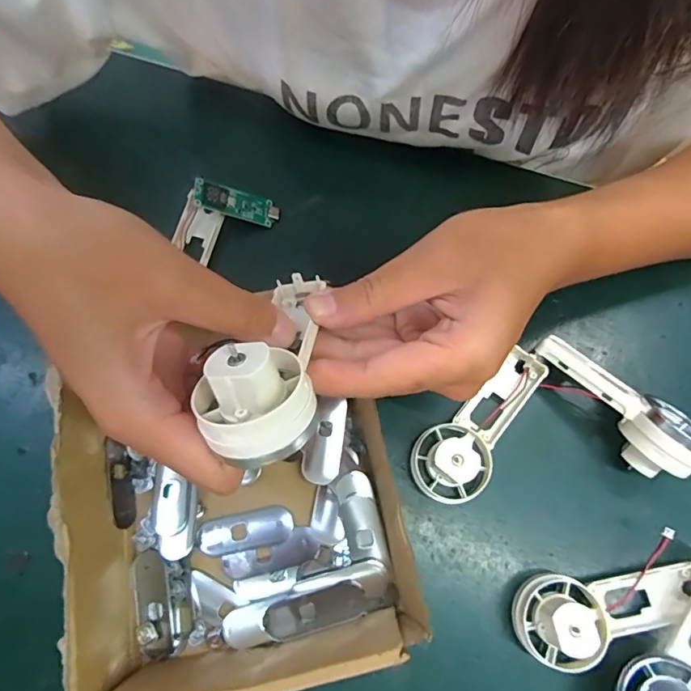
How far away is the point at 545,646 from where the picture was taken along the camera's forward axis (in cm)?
22.9

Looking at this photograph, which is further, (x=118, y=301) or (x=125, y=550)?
(x=125, y=550)

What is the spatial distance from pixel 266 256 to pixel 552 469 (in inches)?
8.11

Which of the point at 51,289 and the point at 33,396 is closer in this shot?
the point at 51,289

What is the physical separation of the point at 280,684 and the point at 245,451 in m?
0.104

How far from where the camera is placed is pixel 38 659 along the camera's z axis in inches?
9.11

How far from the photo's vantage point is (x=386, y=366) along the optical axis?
180 mm

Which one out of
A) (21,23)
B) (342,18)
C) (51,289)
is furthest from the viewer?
(21,23)

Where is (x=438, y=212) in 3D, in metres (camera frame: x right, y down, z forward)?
(0.063, -0.091, 0.342)

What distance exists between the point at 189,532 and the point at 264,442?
0.127 meters

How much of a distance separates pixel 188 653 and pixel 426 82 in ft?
1.013

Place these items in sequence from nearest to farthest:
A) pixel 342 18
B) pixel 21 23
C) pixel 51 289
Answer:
pixel 51 289
pixel 342 18
pixel 21 23

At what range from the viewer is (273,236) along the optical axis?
0.309 m

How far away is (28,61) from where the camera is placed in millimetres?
276

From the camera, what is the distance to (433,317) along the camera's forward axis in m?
0.223

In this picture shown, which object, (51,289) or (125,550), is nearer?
(51,289)

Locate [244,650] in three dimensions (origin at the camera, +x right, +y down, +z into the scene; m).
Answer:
(-0.048, 0.145, 0.226)

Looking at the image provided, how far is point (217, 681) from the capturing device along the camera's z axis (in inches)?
7.95

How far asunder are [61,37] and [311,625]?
0.342 meters

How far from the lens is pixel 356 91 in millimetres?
264

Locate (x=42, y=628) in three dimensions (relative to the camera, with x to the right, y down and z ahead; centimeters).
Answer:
(-15.1, 14.1, 23.5)

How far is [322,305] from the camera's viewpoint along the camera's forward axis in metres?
0.195

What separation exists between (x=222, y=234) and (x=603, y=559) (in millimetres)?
278
